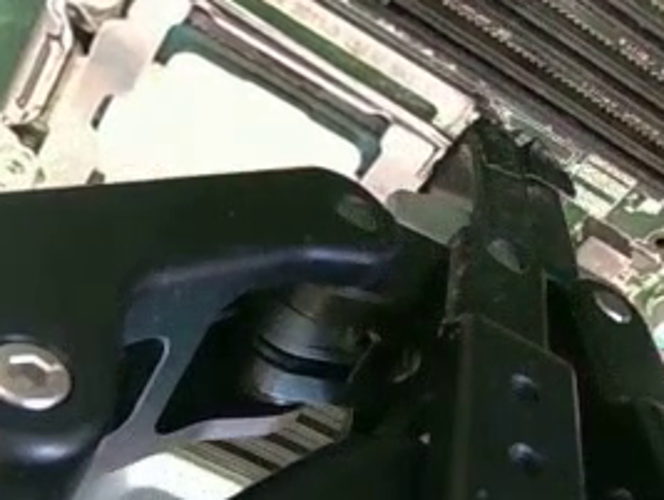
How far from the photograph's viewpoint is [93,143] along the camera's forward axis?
0.188m

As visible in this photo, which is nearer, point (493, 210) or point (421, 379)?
point (421, 379)

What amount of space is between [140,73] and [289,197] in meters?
0.078

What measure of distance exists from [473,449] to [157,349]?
1.29 inches

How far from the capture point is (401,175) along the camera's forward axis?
7.13 inches

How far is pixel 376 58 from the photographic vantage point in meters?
0.173

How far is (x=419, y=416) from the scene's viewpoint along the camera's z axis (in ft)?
0.306

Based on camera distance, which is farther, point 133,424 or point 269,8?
point 269,8

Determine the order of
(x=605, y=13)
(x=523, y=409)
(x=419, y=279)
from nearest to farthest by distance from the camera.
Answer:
(x=523, y=409) → (x=419, y=279) → (x=605, y=13)

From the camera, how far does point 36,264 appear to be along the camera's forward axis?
0.083 meters

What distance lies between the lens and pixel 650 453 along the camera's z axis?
9.2 centimetres

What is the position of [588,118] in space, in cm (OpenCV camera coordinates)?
(4.5, -2.3, 17.0)

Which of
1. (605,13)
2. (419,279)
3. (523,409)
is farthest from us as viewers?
(605,13)

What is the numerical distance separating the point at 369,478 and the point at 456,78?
0.356 ft

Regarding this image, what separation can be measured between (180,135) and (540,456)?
0.117m

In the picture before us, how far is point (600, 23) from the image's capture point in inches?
6.39

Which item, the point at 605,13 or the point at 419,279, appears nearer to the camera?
the point at 419,279

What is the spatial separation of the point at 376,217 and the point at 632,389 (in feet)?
0.113

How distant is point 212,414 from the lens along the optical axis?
0.106m

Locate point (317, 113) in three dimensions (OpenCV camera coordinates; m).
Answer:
(-0.002, -0.024, 0.178)

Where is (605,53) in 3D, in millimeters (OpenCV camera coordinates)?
(46, -33, 163)

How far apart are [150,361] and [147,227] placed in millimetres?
13

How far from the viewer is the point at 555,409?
89 mm
